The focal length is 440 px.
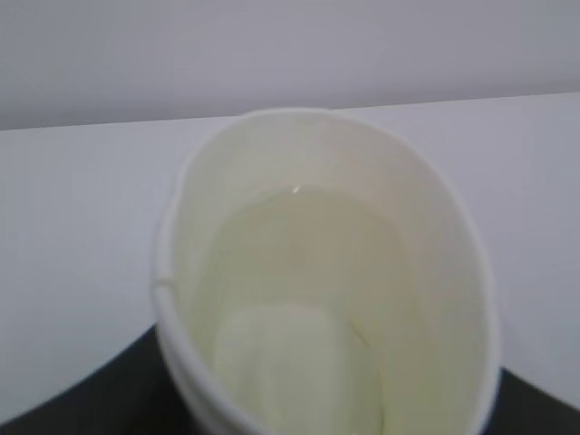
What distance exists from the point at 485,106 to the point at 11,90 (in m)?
0.363

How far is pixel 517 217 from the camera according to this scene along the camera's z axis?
24.0 cm

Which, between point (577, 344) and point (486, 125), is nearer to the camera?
point (577, 344)

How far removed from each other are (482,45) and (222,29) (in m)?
0.207

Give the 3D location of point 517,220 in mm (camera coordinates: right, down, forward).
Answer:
(120, 10, 237)

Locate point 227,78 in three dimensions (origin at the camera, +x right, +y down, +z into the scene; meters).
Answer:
(-0.050, -0.098, 0.352)

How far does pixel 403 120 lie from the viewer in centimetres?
33.5

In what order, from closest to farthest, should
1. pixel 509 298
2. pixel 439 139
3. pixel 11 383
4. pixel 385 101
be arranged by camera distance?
pixel 11 383
pixel 509 298
pixel 439 139
pixel 385 101

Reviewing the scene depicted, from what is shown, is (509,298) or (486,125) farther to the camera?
(486,125)

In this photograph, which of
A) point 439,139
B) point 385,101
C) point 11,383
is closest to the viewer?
point 11,383

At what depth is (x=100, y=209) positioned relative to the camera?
0.247 meters

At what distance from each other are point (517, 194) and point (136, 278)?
0.210 meters

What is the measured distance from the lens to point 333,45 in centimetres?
34.6

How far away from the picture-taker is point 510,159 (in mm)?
287

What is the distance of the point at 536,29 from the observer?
0.358 meters

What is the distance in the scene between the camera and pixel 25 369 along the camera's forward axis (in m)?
0.168

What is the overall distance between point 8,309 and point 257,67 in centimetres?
23.9

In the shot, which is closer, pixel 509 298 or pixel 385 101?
pixel 509 298

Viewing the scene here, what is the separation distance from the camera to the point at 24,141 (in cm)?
30.7

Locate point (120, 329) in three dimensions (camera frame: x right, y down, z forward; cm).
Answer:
(-6.9, 5.2, 18.2)

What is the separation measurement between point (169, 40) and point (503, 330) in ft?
0.935

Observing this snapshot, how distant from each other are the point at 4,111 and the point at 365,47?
0.285 metres

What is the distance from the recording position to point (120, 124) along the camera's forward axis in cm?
32.9
